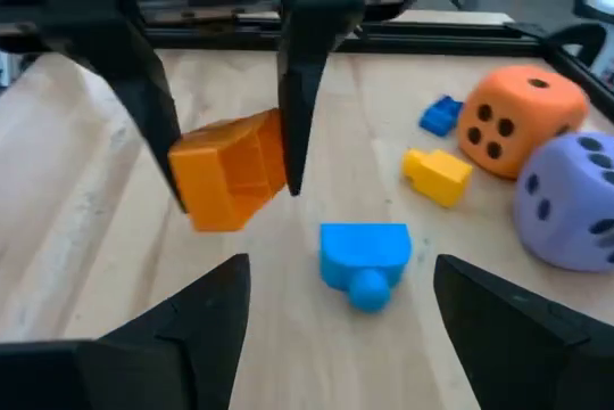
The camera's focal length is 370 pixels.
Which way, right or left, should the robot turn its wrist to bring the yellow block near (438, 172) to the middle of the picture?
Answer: Right
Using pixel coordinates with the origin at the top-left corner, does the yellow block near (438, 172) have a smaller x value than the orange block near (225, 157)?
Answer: No
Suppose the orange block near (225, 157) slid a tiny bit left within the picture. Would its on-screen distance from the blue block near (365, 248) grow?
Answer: Yes
